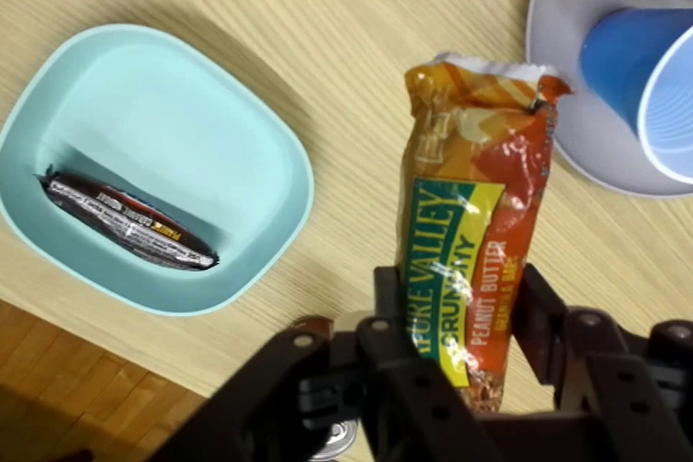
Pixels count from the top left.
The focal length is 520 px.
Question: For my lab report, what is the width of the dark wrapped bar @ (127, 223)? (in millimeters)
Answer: about 33 mm

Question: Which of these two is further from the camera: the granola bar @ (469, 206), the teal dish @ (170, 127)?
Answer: the teal dish

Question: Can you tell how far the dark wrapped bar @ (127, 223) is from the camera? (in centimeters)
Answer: about 35.8 cm

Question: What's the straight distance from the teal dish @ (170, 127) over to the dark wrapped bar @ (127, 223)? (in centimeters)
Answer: about 7.3 cm

